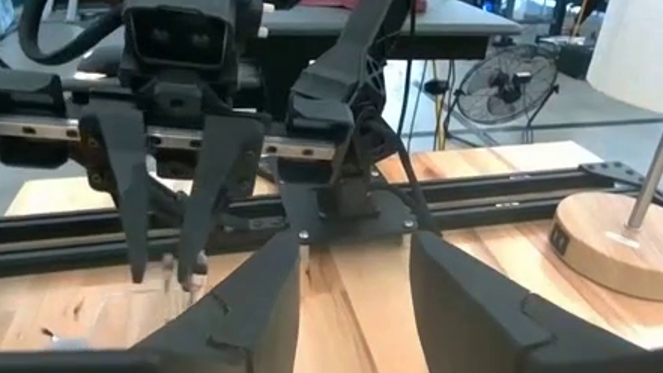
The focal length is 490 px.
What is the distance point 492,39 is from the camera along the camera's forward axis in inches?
31.65

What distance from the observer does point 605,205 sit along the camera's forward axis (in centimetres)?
52.6

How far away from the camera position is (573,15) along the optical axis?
13.003 ft

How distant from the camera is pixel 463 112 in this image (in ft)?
8.976

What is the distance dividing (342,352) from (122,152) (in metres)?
0.240

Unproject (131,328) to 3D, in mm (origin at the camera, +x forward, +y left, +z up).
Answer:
(388, 160, -114)

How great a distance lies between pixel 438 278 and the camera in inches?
3.53

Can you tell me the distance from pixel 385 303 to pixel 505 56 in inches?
102.38

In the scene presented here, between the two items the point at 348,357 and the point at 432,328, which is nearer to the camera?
the point at 432,328

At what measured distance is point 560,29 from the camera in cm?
397.8

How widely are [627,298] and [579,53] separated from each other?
3.807m

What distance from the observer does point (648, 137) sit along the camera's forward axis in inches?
112.44

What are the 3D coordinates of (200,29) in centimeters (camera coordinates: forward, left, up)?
(21.6, 5.9, 7.1)

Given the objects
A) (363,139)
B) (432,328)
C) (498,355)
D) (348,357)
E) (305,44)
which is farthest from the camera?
(305,44)

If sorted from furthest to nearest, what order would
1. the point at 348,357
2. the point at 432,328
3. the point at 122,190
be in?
the point at 348,357 > the point at 122,190 > the point at 432,328

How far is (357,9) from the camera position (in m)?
0.427

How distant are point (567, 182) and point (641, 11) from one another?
264mm

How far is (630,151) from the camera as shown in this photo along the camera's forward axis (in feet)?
8.798

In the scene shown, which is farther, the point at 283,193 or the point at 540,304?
the point at 283,193

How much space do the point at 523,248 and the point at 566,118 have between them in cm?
288.0

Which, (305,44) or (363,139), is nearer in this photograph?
(363,139)

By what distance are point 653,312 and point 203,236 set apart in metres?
0.405

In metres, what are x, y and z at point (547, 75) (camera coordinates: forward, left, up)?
(2.690, -1.185, 0.607)
